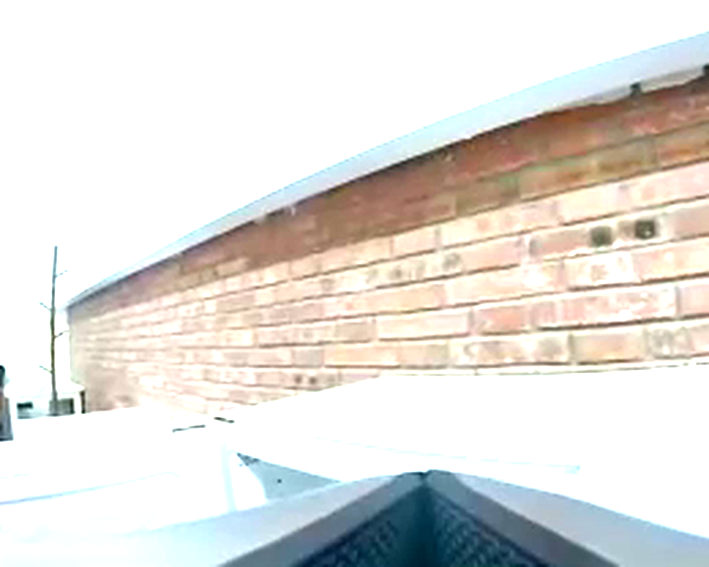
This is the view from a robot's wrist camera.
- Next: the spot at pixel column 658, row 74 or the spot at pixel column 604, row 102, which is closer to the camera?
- The spot at pixel column 658, row 74
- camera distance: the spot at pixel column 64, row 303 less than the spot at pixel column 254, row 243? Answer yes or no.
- No
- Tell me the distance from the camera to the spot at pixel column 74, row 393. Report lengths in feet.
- Approximately 10.1 ft
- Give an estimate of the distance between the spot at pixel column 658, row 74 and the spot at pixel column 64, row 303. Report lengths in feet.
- Approximately 13.0 ft
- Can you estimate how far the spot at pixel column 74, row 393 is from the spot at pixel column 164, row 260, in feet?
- Approximately 7.1 ft
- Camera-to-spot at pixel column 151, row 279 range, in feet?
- Approximately 6.3 ft
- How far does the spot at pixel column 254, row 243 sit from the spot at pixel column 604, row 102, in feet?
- Approximately 3.3 ft
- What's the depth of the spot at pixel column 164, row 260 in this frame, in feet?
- Approximately 5.9 ft
